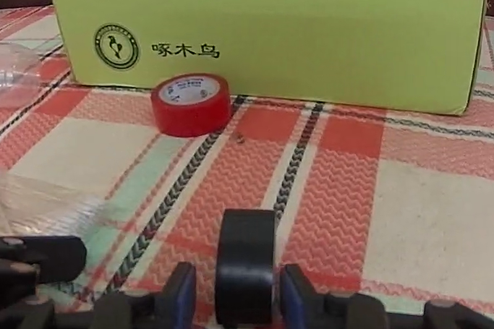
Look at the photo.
The green box near column 329, row 27 or the red tape roll near column 191, row 105: which is more compact in the real world?
the red tape roll
I'm curious, is the black tape roll near column 247, row 245 wider than 3 cm?
no
What 3D move in camera directions (left/right, up/down, forward/back) takes the green box near column 329, row 27 to the position of the black tape roll near column 247, row 245? I need it in cm. Roughly is fine.
left by 5 cm / down by 10 cm / back by 11 cm
versus the red tape roll near column 191, row 105, is the black tape roll near column 247, row 245 farther or closer in camera depth?
closer
which direction does the red tape roll near column 191, row 105 need to be dragged to reach the green box near column 329, row 27, right or left?
right
can you tell me if the green box near column 329, row 27 is down or up from the red tape roll near column 191, row 105 in the picture?
up
